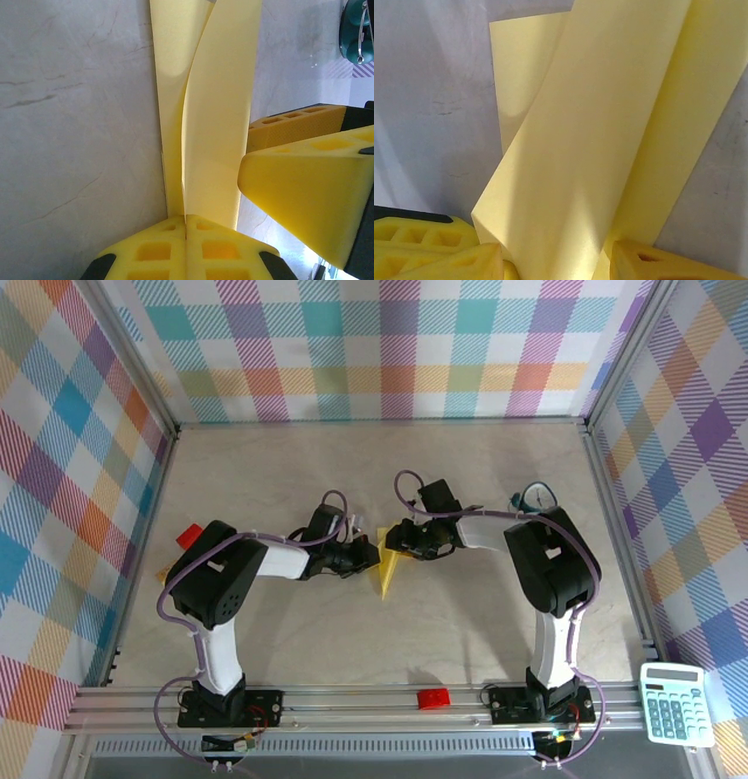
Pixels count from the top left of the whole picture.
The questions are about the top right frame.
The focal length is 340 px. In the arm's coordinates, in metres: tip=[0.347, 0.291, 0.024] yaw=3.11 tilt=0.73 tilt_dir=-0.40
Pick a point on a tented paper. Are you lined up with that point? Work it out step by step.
Tented paper: pixel (623, 99)
Spot straight below the gripper: (556, 260)
Offset right in the picture ≈ 0.018 m
Offset up in the picture ≈ 0.046 m
Picture right, in the arm's axes = (cos(yaw), sin(yaw)) = (cos(3.11), sin(3.11)) = (-1.000, 0.032)
Picture up, in the arm's axes = (-sin(yaw), cos(yaw)) = (-0.032, -1.000)
Move = offset right · picture right + offset up · picture up = 0.018 · (-1.000, 0.032) + 0.046 · (-0.032, -1.000) = (-0.019, -0.045) m
New position = tip + move = (0.347, 0.291) + (-0.019, -0.045) = (0.328, 0.246) m
Distance to move = √((-0.019)² + (-0.045)²) = 0.049 m
Lined up (within 0.02 m)? 0.049 ≥ 0.02, so no
